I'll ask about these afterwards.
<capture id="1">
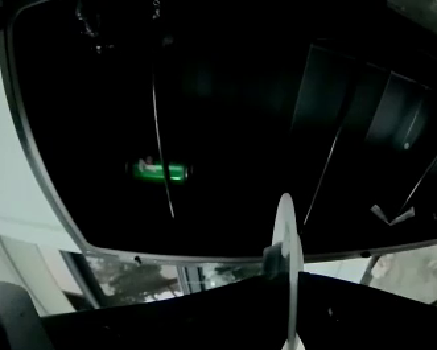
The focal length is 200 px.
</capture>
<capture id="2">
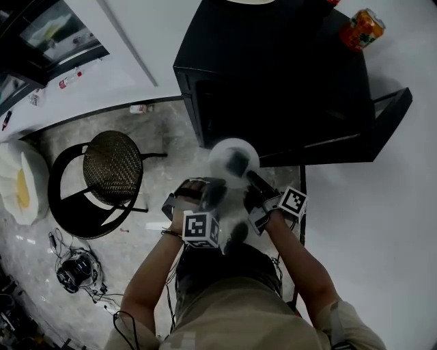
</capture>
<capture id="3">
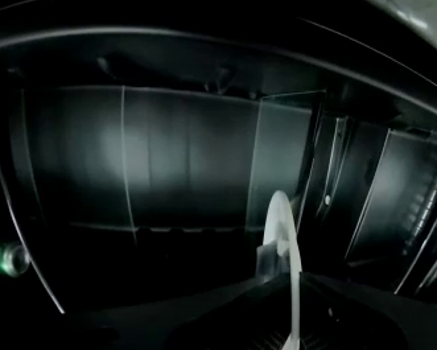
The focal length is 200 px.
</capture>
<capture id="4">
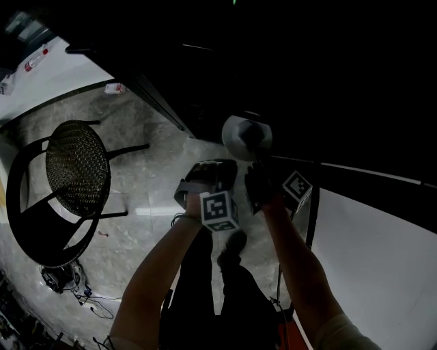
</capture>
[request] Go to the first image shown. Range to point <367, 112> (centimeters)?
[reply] Roughly 38.1 cm.
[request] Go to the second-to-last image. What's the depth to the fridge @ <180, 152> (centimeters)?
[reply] Approximately 37.0 cm.
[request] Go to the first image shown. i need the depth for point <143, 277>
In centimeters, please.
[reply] I'd say 128.7 cm.
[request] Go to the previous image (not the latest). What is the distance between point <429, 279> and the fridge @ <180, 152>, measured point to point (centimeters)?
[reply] I'd say 55.1 cm.
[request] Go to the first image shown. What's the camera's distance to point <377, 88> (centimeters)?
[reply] Maybe 34.5 cm.
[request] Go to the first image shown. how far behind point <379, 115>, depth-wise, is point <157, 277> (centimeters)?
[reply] Around 89.3 cm deeper.
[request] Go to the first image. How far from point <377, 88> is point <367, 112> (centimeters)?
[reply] That's roughly 6.7 cm.
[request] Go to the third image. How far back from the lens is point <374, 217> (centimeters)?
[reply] It's 29.1 cm away.
